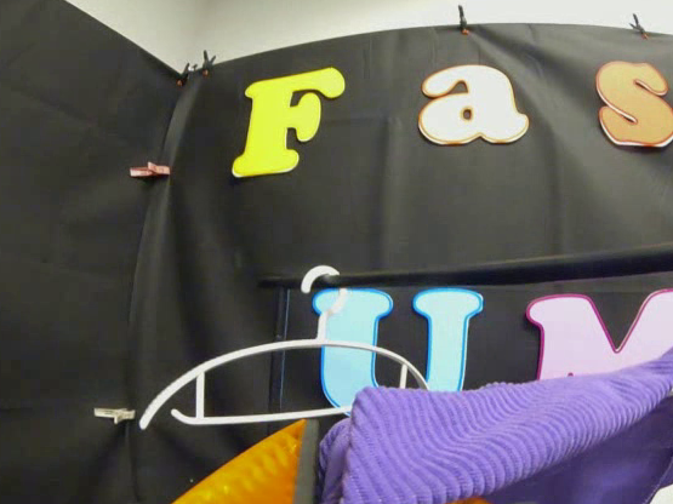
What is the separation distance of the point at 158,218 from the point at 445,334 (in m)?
0.78

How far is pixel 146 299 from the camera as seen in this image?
885 mm

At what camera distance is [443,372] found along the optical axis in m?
0.67

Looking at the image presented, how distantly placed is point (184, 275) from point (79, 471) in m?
0.65

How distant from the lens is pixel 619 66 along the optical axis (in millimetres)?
641

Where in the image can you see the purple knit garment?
(477,434)

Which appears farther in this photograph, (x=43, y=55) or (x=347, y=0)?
(x=347, y=0)

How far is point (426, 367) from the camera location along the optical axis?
686 millimetres

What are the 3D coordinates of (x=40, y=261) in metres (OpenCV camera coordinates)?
(-0.655, 0.029, 0.677)

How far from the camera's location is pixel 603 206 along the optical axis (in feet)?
2.03

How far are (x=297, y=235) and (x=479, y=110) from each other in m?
0.51

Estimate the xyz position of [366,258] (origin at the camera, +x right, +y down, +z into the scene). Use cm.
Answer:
(6.0, 1.5, 76.7)

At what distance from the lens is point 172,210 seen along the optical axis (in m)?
0.97

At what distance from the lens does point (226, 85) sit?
3.437 ft

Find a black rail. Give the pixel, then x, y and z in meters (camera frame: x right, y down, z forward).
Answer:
[586, 261], at (0.151, 0.007, 0.200)

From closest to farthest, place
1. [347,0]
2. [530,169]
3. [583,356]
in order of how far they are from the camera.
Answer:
[583,356] < [530,169] < [347,0]

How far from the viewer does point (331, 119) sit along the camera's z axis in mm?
878

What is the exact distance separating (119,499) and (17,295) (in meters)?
0.64

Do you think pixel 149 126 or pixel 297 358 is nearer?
pixel 297 358
